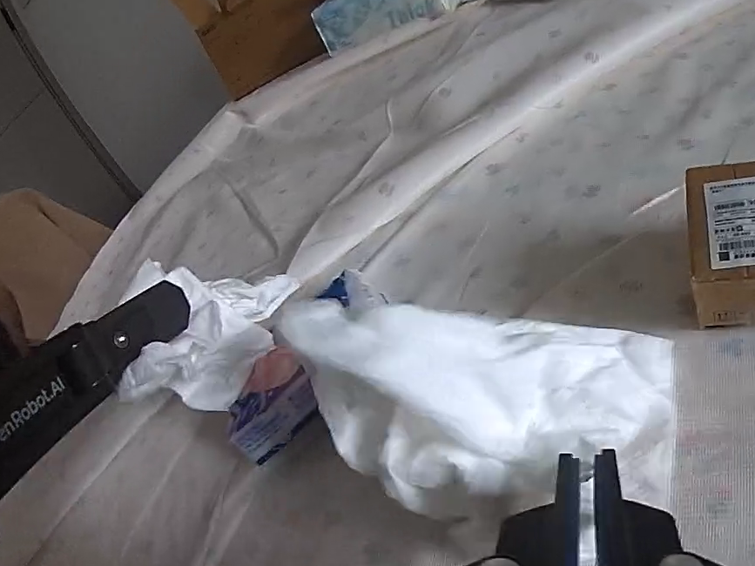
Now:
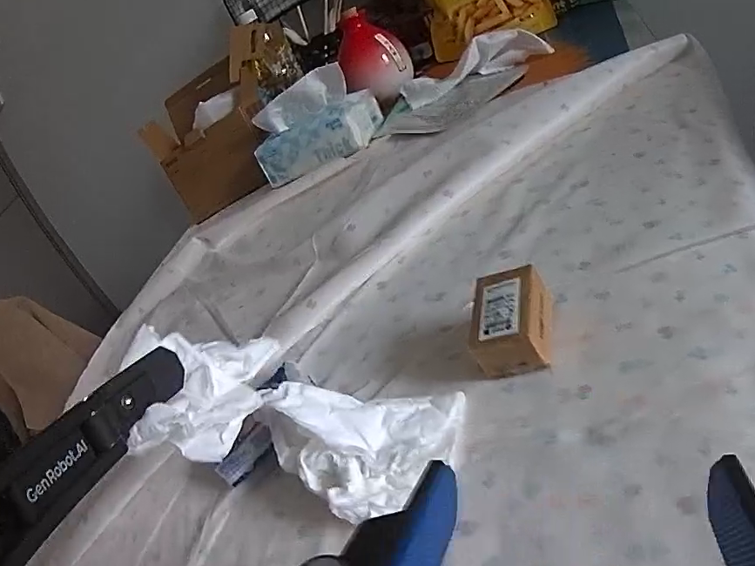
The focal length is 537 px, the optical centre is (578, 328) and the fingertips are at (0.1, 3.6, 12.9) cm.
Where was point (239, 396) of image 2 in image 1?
[251, 337]
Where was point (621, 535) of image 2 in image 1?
out of view
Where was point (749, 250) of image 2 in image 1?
out of view
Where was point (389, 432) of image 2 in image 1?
[551, 398]
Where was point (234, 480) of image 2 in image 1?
[263, 453]
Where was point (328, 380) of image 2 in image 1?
[416, 303]
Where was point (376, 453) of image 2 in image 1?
[526, 433]
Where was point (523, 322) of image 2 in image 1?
out of view
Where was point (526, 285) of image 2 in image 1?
out of view
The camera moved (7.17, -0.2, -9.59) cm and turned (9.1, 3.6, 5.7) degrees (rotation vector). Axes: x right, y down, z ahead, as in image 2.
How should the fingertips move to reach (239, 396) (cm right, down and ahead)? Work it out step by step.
Same point in image 1: (251, 337)
Lens distortion: too large to triangulate
Estimated depth ≈ 17.6 cm
Right of the camera ≈ -13.1 cm
Down from the camera ≈ 2.6 cm
Offset = (right, down, depth) − fingertips = (-13.1, 2.6, 17.6) − (0.1, 3.6, 12.9) = (-13.2, -1.0, 4.7) cm
If I closed now, would that point be between the fingertips? no
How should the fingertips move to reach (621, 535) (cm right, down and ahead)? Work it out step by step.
Same point in image 1: out of view, so can't triangulate
Estimated depth ≈ 18.7 cm
Right of the camera ≈ 1.6 cm
Down from the camera ≈ 7.6 cm
Offset = (right, down, depth) − fingertips = (1.6, 7.6, 18.7) − (0.1, 3.6, 12.9) = (1.5, 4.0, 5.8) cm
If I closed now, would that point be between the fingertips? no
